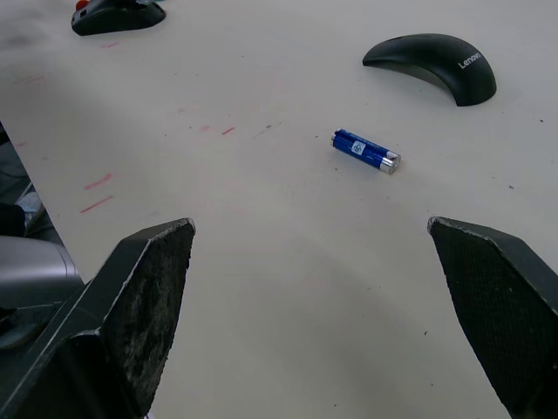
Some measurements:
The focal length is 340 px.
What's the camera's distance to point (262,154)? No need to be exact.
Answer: Approx. 24 centimeters.
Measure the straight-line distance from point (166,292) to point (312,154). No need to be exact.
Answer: Approx. 17 centimeters.
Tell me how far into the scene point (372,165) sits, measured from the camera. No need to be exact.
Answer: Approx. 22 centimeters.
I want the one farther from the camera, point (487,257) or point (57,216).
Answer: Point (57,216).
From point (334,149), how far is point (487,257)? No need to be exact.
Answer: Approx. 17 centimeters.
